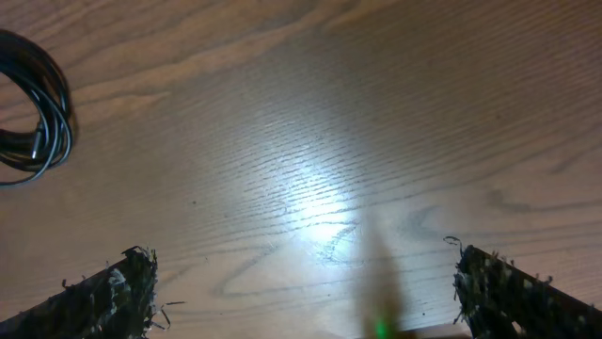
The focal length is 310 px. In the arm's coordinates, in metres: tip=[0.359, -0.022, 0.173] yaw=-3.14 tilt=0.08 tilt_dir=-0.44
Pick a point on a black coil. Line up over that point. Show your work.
Black coil: pixel (36, 150)
Where the gripper would land: (315, 127)
Gap right in the picture ~ -0.261 m
Gap up in the picture ~ -0.026 m
Picture right, in the arm's axes = (cos(yaw), sin(yaw)) = (cos(-3.14), sin(-3.14)) = (-1.000, -0.002)
Picture up, in the arm's axes = (-sin(yaw), cos(yaw)) = (0.002, -1.000)
Move = gap right * picture right + gap up * picture up = -0.261 * (-1.000, -0.002) + (-0.026) * (0.002, -1.000) = (0.261, 0.027) m
Target = tip + move = (0.359, -0.022) + (0.261, 0.027) = (0.620, 0.005) m
Distance to move = sqrt(0.261**2 + 0.027**2) = 0.262 m
Lined up already (within 0.02 m)? 0.262 >= 0.02, so no
